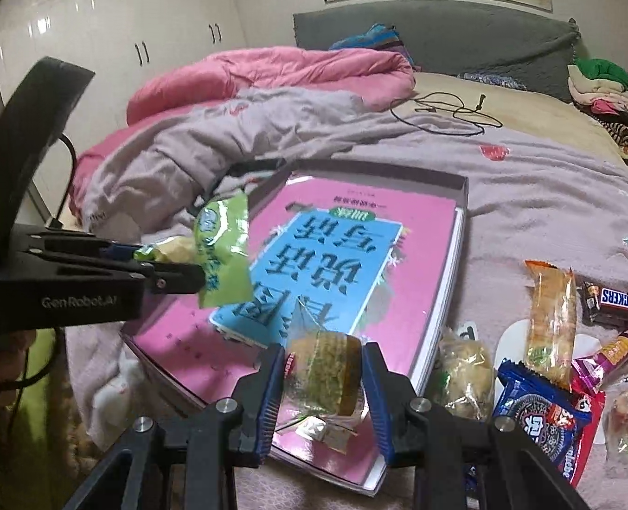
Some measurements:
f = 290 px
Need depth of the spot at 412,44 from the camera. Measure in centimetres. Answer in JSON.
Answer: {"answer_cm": 151.7}
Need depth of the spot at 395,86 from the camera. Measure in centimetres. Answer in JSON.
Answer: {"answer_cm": 78.1}
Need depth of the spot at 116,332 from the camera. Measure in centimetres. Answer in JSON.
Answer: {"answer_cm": 21.9}
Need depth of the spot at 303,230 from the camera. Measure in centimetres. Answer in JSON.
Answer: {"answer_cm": 29.4}
